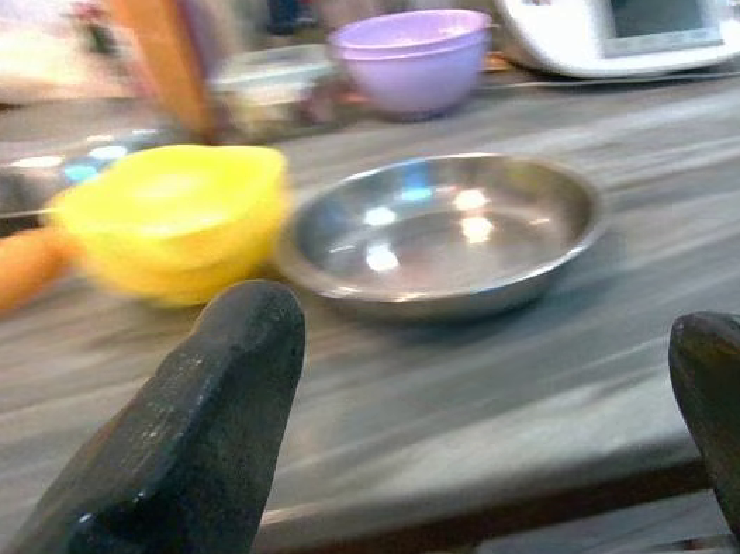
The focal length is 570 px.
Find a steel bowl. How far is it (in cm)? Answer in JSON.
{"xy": [441, 231], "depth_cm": 31.7}
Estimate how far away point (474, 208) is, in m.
0.331
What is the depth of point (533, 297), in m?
0.255
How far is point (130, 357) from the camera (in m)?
0.263
